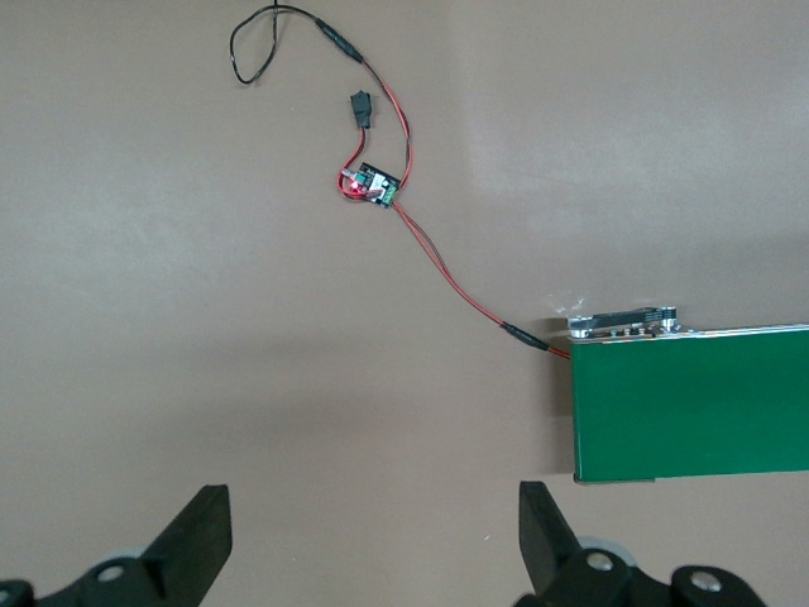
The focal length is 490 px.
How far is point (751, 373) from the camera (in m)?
0.49
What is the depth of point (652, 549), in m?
0.59
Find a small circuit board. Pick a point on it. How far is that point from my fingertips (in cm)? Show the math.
Where the fingertips would meet: pixel (377, 494), depth: about 16.4 cm
Small circuit board: pixel (377, 183), depth: about 55.5 cm
Ahead = object depth - fingertip depth = 55.5 - 16.4 = 39.1 cm
Right of the fingertips: about -2.5 cm
Down from the fingertips: about -20.4 cm
Straight-line distance = sqrt(ahead^2 + right^2 + down^2) = sqrt(39.1^2 + (-2.5)^2 + (-20.4)^2) = 44.2 cm
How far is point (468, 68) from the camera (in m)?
0.54
